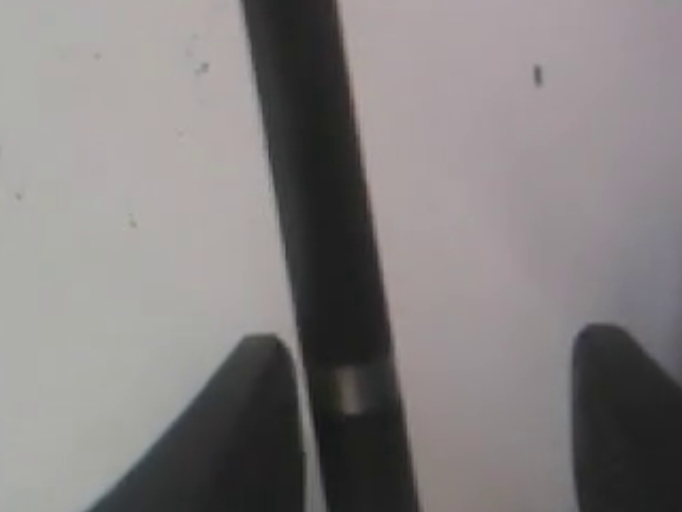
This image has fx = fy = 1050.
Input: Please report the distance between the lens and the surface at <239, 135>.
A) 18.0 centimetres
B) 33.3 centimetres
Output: A) 18.0 centimetres
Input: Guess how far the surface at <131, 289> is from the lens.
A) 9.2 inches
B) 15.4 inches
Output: A) 9.2 inches
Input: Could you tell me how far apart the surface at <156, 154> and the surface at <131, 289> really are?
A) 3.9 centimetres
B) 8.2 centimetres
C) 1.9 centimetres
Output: A) 3.9 centimetres
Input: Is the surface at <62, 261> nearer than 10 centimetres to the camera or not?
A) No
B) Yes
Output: A) No
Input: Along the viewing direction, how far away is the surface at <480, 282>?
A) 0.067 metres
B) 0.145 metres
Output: B) 0.145 metres
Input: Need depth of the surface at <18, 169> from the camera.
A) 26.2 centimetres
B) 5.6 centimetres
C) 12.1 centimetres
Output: A) 26.2 centimetres
